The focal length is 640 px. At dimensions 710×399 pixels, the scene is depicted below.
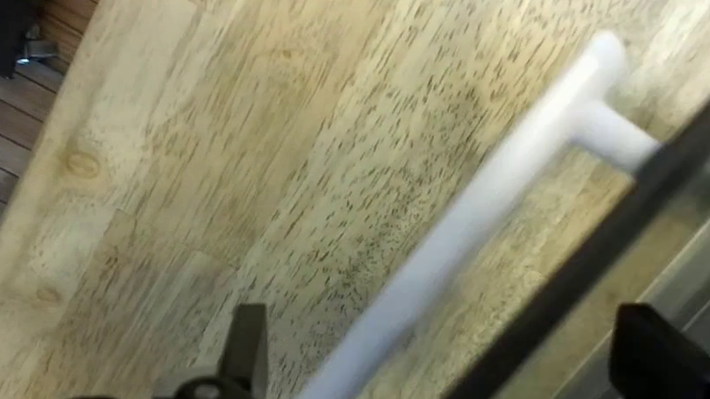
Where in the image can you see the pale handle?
(449,252)

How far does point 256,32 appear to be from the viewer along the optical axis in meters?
0.285

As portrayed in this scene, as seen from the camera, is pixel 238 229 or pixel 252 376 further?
pixel 238 229

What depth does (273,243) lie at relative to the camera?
0.309 m

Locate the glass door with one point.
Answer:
[550, 300]

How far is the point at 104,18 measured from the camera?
10.86 inches

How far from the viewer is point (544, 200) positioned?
323 millimetres

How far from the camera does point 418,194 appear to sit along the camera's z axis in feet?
1.028

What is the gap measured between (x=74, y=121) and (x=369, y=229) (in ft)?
0.473

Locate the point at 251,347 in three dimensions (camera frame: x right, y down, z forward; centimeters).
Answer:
(-2.1, 3.1, 13.0)

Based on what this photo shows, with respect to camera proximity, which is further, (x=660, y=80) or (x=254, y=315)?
(x=660, y=80)

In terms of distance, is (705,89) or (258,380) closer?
(258,380)

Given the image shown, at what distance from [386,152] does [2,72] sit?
0.982m

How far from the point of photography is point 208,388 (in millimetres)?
112

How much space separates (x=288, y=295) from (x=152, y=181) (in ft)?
0.281

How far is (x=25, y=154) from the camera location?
1.124 meters

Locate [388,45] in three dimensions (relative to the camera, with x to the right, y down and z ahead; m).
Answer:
(0.015, -0.068, 0.294)

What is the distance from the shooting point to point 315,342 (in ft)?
1.068

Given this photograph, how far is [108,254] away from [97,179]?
3.7cm
